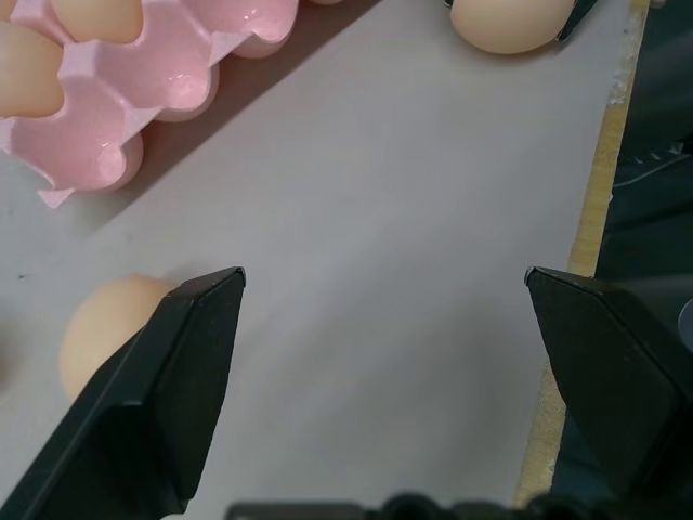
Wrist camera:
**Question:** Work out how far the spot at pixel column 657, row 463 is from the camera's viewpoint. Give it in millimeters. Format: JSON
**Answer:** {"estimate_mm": 63}

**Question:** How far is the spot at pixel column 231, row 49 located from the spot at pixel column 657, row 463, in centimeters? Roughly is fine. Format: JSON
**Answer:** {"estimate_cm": 18}

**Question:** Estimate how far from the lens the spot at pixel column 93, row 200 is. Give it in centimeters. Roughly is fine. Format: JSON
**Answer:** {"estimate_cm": 19}

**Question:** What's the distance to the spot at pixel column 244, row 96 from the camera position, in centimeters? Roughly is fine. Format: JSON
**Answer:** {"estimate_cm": 20}

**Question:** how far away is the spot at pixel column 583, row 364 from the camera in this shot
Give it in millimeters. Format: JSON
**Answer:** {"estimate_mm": 81}

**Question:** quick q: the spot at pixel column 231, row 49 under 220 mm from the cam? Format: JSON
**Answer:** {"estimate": true}

